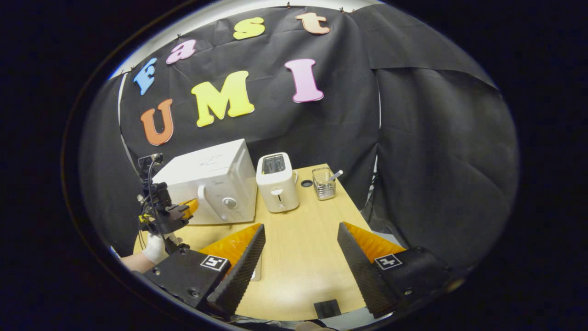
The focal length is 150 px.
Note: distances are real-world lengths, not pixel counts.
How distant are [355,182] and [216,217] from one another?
0.919m

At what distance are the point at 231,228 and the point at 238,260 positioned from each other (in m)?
0.467

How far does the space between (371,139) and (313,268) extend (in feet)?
2.795

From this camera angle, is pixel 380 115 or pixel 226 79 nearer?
pixel 226 79

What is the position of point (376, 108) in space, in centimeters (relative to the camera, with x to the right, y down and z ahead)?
(48.7, -42.0, 71.9)

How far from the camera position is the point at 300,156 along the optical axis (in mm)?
862

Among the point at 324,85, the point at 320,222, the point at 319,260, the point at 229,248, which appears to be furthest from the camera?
the point at 324,85

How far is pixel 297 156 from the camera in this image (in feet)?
2.821

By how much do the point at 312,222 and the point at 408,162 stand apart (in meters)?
0.617

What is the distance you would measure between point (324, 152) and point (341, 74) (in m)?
0.553

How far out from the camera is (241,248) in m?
0.092

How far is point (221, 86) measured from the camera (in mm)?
619

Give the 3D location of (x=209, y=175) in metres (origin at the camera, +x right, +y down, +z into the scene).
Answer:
(-0.243, 0.018, 0.357)

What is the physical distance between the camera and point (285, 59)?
0.587 metres

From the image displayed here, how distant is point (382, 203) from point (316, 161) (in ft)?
2.145

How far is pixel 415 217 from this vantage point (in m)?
0.602

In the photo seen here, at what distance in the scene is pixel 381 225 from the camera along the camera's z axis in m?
0.992

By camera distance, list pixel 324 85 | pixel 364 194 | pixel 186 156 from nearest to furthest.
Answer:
pixel 186 156 → pixel 324 85 → pixel 364 194

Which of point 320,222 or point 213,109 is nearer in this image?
point 320,222

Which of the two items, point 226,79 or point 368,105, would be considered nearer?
point 226,79

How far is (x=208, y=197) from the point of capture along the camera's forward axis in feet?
1.266

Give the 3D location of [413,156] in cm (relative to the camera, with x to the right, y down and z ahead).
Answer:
(59.8, -7.3, 56.4)

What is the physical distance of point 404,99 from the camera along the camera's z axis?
1.609 ft
